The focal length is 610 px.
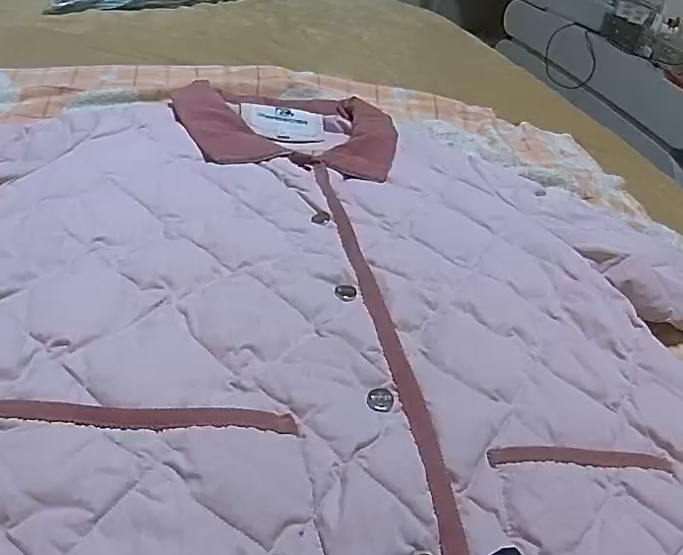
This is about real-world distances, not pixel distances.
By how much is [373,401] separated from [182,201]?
19.6cm

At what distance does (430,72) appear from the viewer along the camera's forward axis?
41.65 inches

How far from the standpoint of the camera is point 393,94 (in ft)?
2.666

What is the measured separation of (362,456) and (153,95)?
454 mm

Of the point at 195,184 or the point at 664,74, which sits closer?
the point at 195,184

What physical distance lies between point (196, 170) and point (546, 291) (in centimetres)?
27.6

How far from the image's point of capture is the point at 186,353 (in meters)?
0.299

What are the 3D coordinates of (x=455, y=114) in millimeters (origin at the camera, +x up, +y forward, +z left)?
(229, 821, -163)

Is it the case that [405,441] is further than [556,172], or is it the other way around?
[556,172]

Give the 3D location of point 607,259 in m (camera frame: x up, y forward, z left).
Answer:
(0.026, 0.524, -0.246)

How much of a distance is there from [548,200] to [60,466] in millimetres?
529

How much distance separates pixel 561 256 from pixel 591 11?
2143 millimetres

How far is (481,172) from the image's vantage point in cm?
55.8

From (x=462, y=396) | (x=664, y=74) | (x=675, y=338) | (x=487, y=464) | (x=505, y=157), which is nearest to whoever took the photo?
(x=487, y=464)

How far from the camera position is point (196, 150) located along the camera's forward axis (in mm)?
469

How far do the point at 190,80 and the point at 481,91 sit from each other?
1.774ft

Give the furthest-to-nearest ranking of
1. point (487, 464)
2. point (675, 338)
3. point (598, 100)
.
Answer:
point (598, 100) → point (675, 338) → point (487, 464)

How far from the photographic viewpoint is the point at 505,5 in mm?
2617

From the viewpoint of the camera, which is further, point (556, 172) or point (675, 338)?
point (556, 172)

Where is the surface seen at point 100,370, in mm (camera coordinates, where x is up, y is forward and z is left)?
(-42, 270, 114)

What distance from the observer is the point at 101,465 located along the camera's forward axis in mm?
222

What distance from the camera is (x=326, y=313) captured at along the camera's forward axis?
1.182 ft

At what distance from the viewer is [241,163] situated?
467 mm
